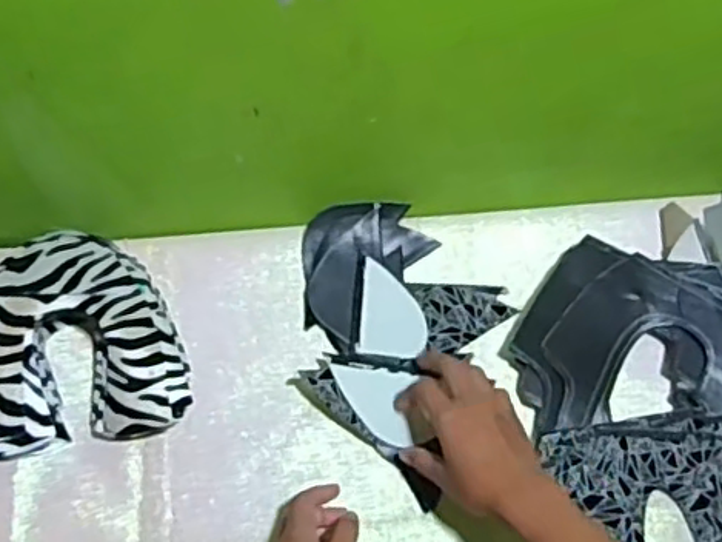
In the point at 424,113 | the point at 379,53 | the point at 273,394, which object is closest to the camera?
the point at 379,53

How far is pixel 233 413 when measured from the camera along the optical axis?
74.0 cm

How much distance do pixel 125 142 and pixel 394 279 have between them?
251 mm

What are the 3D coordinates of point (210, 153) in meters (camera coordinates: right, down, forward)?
(-0.121, -0.094, 0.705)

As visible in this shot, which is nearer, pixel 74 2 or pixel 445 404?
pixel 74 2

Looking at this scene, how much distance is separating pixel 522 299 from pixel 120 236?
36.7 centimetres

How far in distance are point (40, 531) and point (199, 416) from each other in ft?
0.481

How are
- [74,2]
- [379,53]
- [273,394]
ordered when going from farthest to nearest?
[273,394]
[379,53]
[74,2]

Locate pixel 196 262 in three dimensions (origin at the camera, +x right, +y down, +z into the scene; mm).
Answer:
(-149, -8, 799)

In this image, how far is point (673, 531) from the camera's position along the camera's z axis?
0.681 meters

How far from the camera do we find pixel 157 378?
69.8 centimetres

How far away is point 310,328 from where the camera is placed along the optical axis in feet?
2.530

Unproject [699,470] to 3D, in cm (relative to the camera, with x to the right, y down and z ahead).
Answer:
(27.5, 16.2, 69.5)

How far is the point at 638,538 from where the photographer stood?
0.680m

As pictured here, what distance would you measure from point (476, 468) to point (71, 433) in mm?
340

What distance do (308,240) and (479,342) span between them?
0.595 ft

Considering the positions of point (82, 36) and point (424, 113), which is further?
point (424, 113)

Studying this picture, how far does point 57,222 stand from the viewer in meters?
0.779

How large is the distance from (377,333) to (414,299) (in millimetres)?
44

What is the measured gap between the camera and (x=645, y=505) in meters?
0.687

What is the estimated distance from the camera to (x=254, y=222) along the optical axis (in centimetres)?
78.9

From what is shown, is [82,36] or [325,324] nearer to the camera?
[82,36]

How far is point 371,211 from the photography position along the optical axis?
0.790 metres
